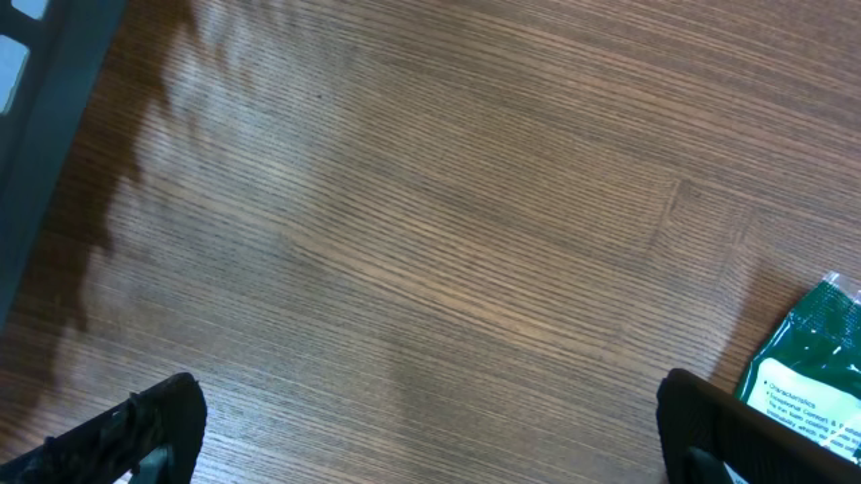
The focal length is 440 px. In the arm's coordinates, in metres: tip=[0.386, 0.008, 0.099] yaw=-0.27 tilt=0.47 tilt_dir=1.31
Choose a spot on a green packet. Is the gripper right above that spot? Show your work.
Green packet: at (799, 385)
Spot straight below the gripper: (430, 318)
Gap right in the image ≈ 0.177 m
Gap up in the image ≈ -0.031 m
Image right, in the arm's axes = (cos(yaw), sin(yaw)) = (cos(-0.27), sin(-0.27)) = (0.964, -0.267)
Image up, in the arm's axes = (-sin(yaw), cos(yaw)) = (0.267, 0.964)
Move = gap right × image right + gap up × image up = 0.177 × (0.964, -0.267) + (-0.031) × (0.267, 0.964) = (0.162, -0.077) m
New position = tip + move = (0.386, 0.008) + (0.162, -0.077) = (0.548, -0.069) m
Distance to move = √(0.162² + (-0.077)²) = 0.179 m
Lined up (within 0.02 m)? 0.179 ≥ 0.02, so no
